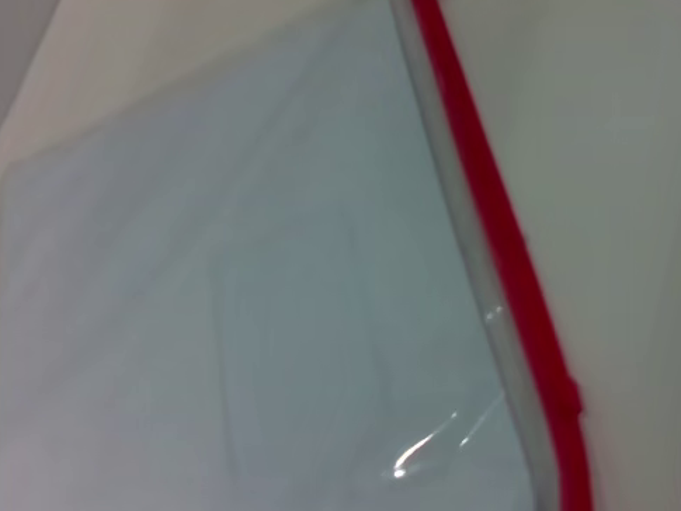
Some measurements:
How far away does the point at 353,212 sit from the point where this was shot in cm? Return JSON. -> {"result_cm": 31.2}
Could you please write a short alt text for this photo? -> Close-up of a red-edged clear plastic pouch on a pale surface.
Which one is more in the foreground, the point at 399,452 or the point at 32,233? Return JSON. -> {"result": "point at 399,452"}
Depth to the bag at 235,358, please. (in cm) Return JSON. -> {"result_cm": 30.9}
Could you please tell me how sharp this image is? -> Soft and somewhat blurry
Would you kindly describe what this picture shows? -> A clear plastic pouch with a red strip along one edge lies on a pale surface, with a flat, pale bluish-grey sheet-like area inside it.
Is it the zipper at 494,225 or the small red bump at 572,393 that's closer to the camera? Return JSON. -> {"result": "small red bump"}
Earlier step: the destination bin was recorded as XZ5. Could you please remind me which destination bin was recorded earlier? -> XZ5
